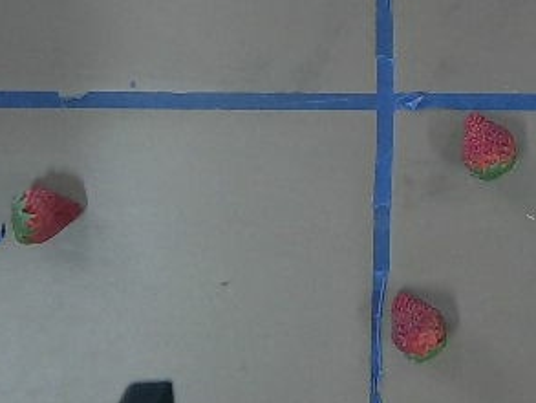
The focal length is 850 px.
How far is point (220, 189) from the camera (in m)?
0.499
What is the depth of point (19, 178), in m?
0.495
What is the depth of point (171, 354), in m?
0.505
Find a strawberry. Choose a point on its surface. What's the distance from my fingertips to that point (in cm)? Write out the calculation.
Where the fingertips would meet: pixel (429, 397), depth ≈ 16.0 cm
Strawberry: pixel (491, 147), depth ≈ 47.8 cm
Ahead = object depth − fingertip depth = 47.8 − 16.0 = 31.8 cm
Right of the fingertips ≈ 5.9 cm
Down from the fingertips ≈ -2.6 cm
Straight-line distance = √(ahead² + right² + down²) = √(31.8² + 5.9² + (-2.6)²) = 32.4 cm
